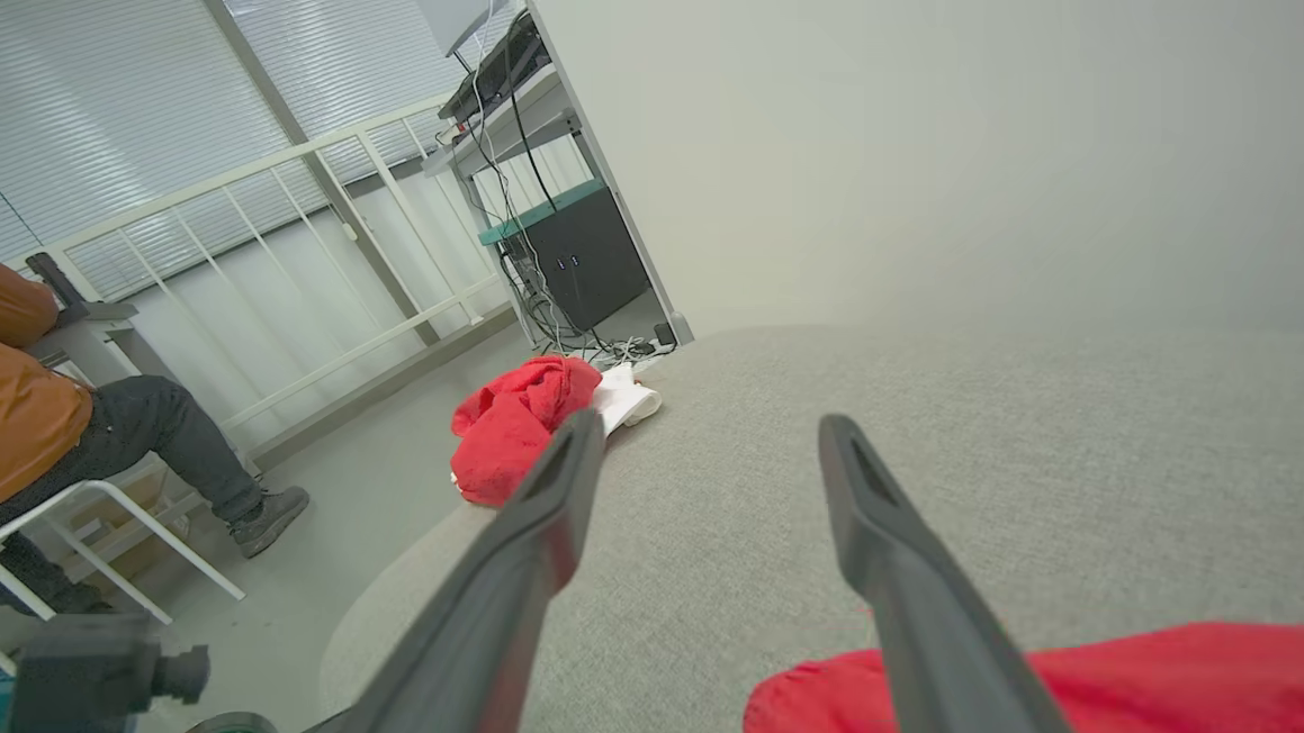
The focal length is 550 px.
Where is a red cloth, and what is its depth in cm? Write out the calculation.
Pixel: (507, 419)
Edge pixels: (457, 482), (564, 358)
Size in pixels = sqrt((564 - 457)**2 + (482 - 358)**2) = 164 px
Real size ~ 12.3 cm
Depth = focal length * real size / size in pixels = 550 * 12.3 / 164 = 41.2 cm
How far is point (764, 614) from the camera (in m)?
0.246
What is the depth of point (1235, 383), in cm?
26.9
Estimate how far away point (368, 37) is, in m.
2.476
